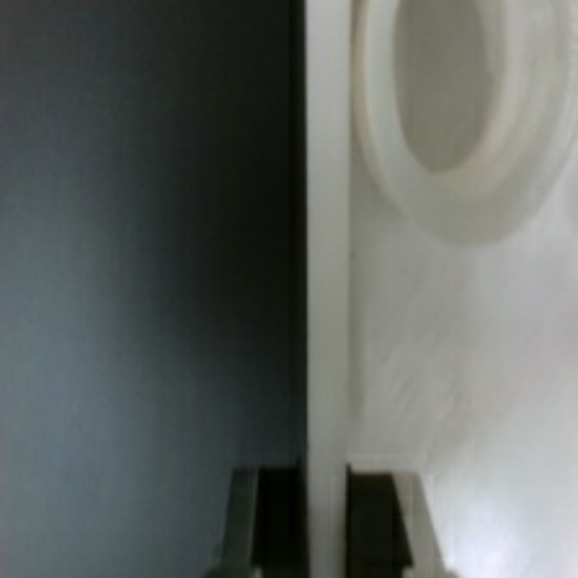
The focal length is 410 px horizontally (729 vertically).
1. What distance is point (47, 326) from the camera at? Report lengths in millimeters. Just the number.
104
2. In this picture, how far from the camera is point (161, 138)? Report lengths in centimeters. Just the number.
9.7
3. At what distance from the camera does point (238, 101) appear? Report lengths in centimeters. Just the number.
9.6
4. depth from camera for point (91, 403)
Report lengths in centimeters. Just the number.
10.6
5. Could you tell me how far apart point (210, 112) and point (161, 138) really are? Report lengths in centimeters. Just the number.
1.2
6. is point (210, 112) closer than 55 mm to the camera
No
